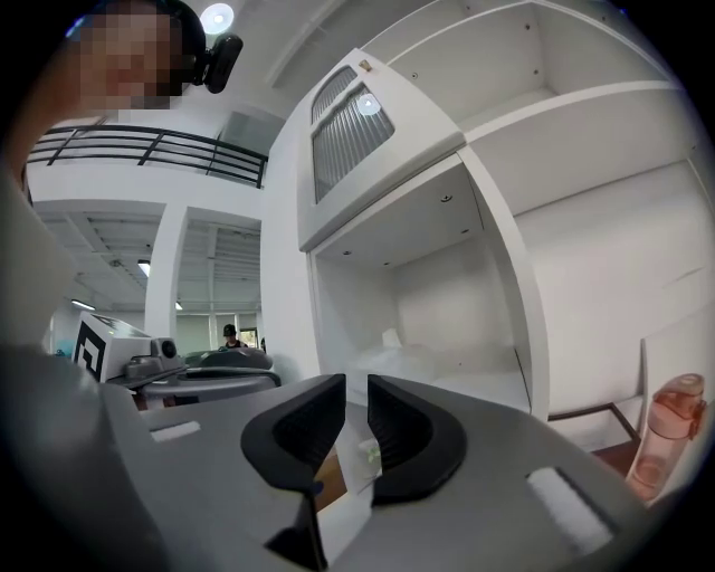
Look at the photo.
- Figure out whether the spot at (241, 426) or the spot at (278, 353) is nearer the camera.
- the spot at (241, 426)
- Figure out whether the spot at (412, 248) or the spot at (232, 205) is nearer the camera.
- the spot at (412, 248)
- Figure out whether the spot at (278, 183) or the spot at (351, 380) is nearer the camera.
- the spot at (351, 380)
- Judging from the image, how far is the spot at (278, 353) from the spot at (373, 327)?
- 107.1 centimeters
